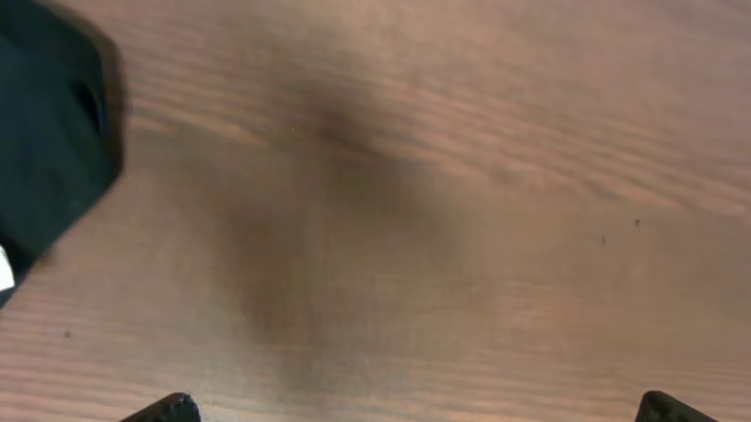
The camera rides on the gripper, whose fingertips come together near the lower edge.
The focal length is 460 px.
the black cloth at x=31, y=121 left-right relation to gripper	Left
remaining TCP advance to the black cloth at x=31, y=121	17cm
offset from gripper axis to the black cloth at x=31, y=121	20cm left and 3cm up
